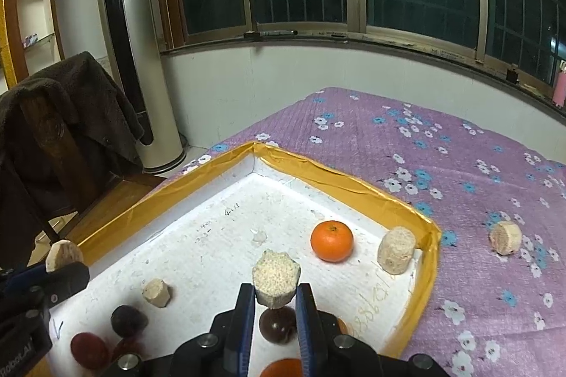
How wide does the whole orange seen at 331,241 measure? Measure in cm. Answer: 3.5cm
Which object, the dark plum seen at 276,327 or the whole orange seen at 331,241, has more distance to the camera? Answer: the whole orange
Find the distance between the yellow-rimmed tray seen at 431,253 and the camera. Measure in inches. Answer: 6.5in
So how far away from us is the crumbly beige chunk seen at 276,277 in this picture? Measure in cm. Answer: 12.0cm
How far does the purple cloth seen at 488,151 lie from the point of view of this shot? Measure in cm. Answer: 34.8cm
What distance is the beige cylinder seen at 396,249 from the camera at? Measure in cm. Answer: 18.1cm
